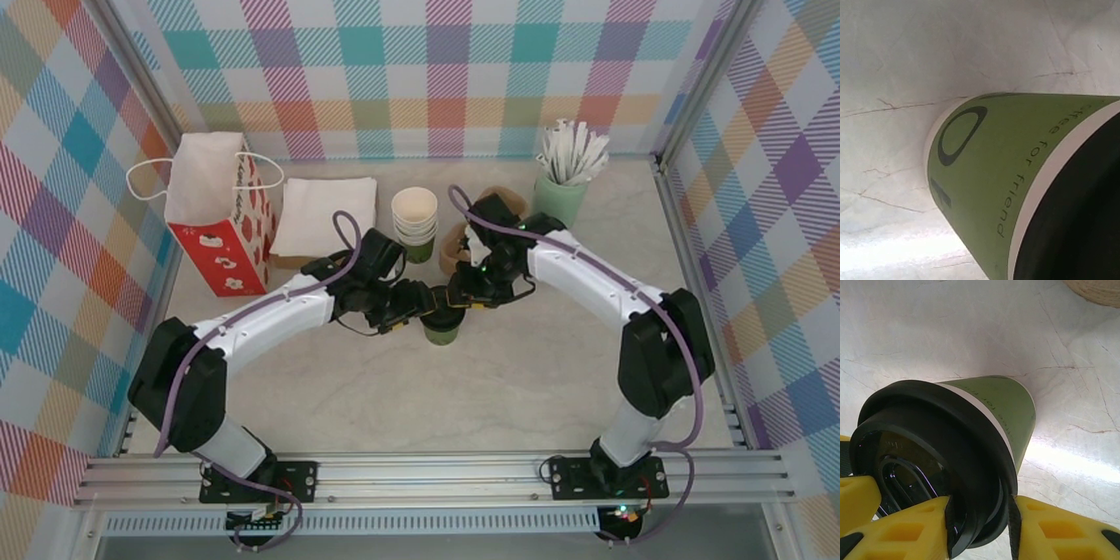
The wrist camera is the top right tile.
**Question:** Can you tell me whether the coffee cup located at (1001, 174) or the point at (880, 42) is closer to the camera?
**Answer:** The closer one is the coffee cup located at (1001, 174).

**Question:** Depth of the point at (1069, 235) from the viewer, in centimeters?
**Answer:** Its depth is about 8.4 centimeters.

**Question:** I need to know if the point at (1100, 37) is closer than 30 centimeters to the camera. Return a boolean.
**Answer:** true

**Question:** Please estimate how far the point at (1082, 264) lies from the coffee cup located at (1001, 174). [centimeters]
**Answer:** Straight line: 3.6 centimeters.

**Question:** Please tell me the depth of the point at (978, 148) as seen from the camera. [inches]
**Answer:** 5.1 inches, roughly.

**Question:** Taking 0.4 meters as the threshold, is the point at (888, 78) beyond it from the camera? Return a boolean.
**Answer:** false

